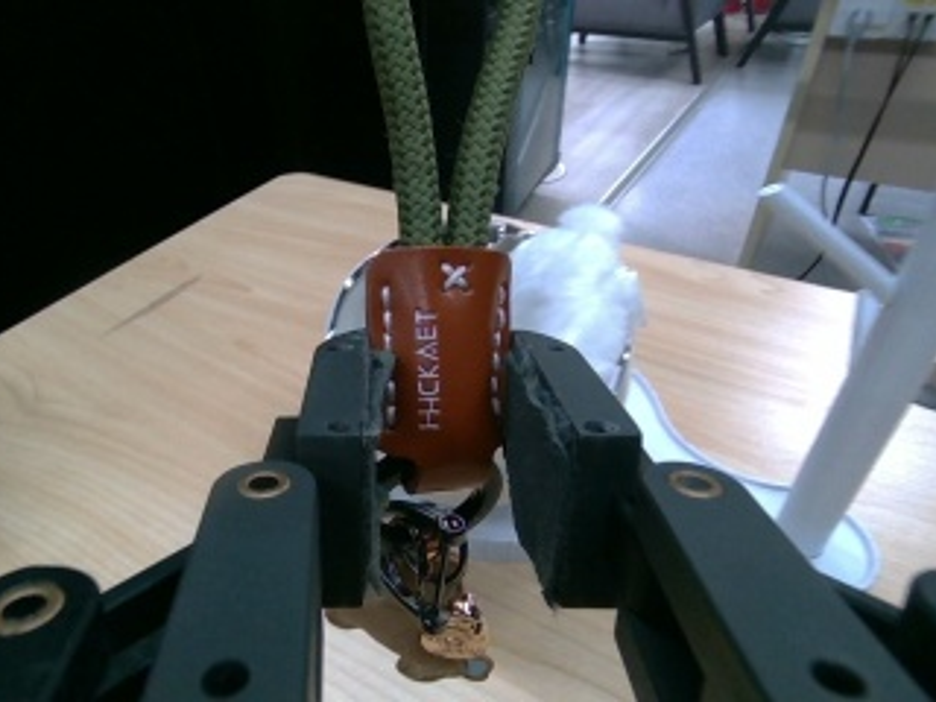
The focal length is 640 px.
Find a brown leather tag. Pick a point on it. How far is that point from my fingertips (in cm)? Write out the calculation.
Where the fingertips would meet: at (440, 387), depth ≈ 11.2 cm
Brown leather tag: at (437, 285), depth ≈ 9.0 cm
Ahead = object depth − fingertip depth = 9.0 − 11.2 = -2.2 cm
Right of the fingertips ≈ -0.2 cm
Down from the fingertips ≈ -1.6 cm
Distance = √(ahead² + right² + down²) = √((-2.2)² + (-0.2)² + (-1.6)²) = 2.7 cm
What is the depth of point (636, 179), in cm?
202.0
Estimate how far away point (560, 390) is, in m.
0.083
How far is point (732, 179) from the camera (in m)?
1.994
